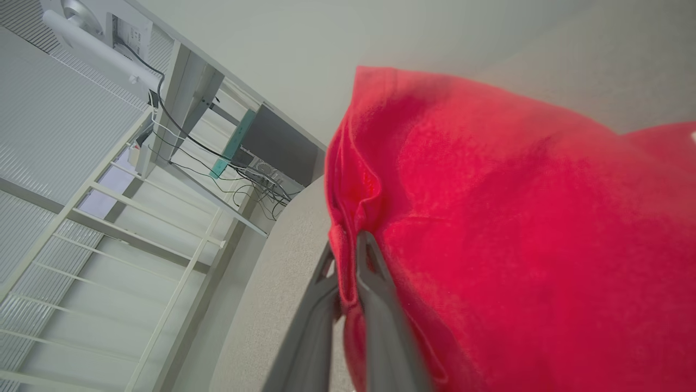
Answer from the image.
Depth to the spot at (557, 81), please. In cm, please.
18.9 cm
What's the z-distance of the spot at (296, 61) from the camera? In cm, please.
63.6 cm
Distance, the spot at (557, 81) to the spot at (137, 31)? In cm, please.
125.6 cm
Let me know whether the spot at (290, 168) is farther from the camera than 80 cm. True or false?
true
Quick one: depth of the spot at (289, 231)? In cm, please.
47.2 cm
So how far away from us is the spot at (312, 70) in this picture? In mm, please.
648 mm
